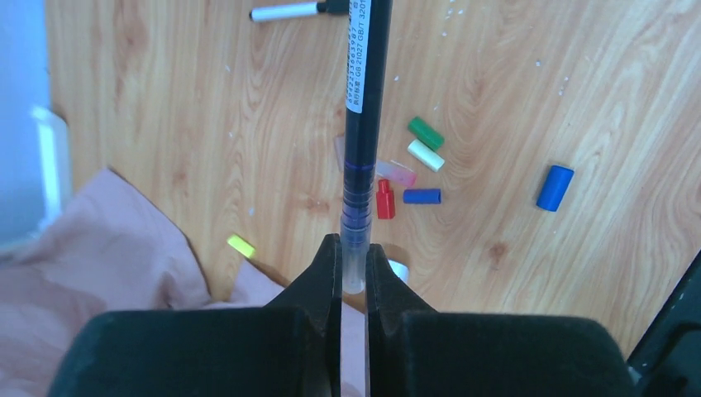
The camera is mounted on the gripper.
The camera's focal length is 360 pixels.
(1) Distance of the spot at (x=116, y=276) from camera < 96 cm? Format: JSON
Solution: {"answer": true}
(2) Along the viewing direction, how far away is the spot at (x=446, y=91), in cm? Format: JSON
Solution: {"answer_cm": 27.5}
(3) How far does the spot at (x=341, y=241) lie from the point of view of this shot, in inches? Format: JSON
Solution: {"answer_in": 5.0}
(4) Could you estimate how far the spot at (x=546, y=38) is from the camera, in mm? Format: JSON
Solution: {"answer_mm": 241}
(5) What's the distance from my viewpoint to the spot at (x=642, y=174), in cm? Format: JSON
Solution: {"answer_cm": 23.8}
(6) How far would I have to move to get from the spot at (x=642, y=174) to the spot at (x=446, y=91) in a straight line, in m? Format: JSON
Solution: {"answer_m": 0.145}
